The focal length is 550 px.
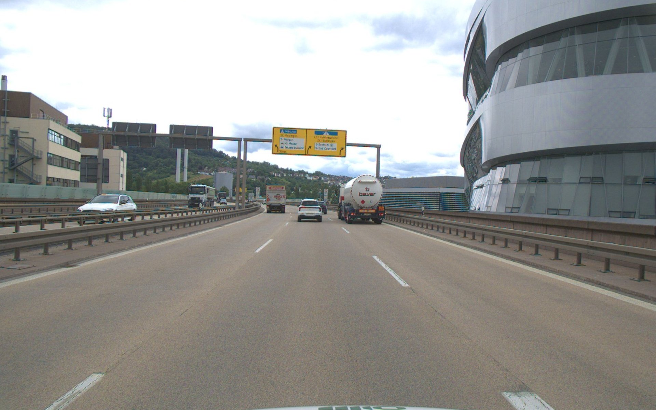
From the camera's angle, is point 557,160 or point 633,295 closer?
point 633,295

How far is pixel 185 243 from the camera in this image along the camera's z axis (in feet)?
66.1

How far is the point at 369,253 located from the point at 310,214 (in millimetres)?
24147

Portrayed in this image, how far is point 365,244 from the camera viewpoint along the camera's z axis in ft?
67.5

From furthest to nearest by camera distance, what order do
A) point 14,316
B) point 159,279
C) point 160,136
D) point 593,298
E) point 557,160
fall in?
point 557,160, point 160,136, point 159,279, point 593,298, point 14,316

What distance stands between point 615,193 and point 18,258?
61.8m

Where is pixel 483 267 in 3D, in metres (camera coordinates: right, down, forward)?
(3.72, 1.53, 13.61)

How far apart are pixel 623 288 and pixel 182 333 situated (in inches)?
314

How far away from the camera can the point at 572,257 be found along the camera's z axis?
600 inches

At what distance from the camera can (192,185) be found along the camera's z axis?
254 feet

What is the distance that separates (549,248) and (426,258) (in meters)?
4.79

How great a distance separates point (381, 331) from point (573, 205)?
205ft

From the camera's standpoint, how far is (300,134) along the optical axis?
195 feet

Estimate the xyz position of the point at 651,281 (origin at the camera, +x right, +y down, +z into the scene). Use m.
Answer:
(6.17, 1.47, 10.70)

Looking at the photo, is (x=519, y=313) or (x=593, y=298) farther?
(x=593, y=298)

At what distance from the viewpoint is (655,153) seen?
6039cm

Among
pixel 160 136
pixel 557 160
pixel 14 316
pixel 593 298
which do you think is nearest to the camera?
pixel 14 316

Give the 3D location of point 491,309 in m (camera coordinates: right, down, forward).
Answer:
(2.34, 1.52, 8.17)

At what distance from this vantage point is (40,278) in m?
10.8

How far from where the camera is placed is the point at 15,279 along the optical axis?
1052 centimetres

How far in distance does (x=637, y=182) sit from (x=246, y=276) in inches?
2368

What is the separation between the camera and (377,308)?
8.17m
